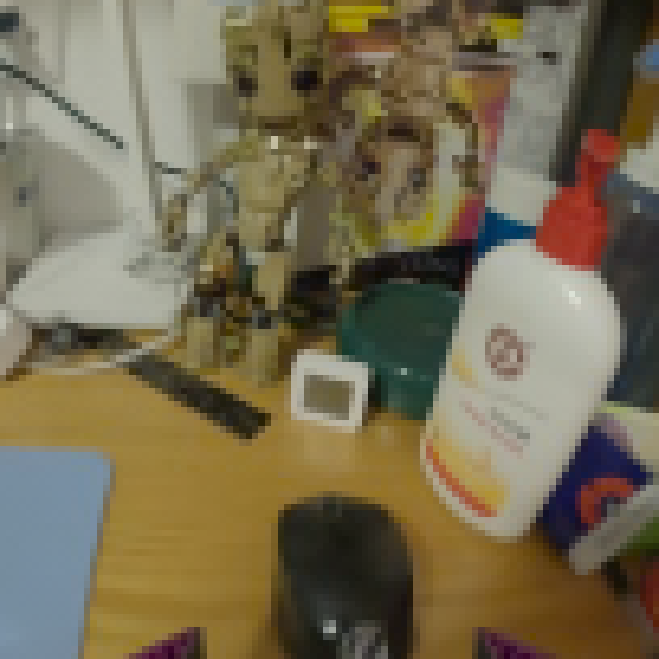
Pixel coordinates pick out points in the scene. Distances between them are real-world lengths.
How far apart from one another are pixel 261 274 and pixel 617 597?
0.924 ft

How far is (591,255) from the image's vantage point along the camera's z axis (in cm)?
20.4

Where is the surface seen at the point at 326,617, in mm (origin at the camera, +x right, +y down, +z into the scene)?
(-1, 112, 202)

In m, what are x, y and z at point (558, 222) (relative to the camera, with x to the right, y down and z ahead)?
(0.088, -0.044, 0.206)

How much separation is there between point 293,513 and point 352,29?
1.019ft

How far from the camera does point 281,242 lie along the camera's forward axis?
14.37 inches

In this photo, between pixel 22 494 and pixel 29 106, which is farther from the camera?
pixel 29 106

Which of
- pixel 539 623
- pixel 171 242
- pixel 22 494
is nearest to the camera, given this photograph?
pixel 539 623

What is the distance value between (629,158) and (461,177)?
0.139 meters

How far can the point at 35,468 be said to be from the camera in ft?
0.922

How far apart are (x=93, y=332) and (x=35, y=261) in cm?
10.2

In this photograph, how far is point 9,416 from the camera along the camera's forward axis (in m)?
0.314

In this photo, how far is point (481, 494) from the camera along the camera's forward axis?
26.7cm

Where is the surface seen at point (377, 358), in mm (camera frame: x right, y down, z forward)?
(29, 17, 343)

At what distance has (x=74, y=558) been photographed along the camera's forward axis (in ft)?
0.783

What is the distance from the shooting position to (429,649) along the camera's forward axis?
22.5 centimetres

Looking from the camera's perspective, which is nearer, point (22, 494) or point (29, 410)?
point (22, 494)

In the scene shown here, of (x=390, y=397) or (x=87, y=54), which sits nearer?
(x=390, y=397)

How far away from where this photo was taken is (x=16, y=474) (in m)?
0.276

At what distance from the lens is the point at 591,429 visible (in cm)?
31.2

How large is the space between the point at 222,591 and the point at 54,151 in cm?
39.6

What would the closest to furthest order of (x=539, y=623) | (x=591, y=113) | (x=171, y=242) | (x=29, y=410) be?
(x=539, y=623), (x=29, y=410), (x=171, y=242), (x=591, y=113)

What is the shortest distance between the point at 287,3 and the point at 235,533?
342mm
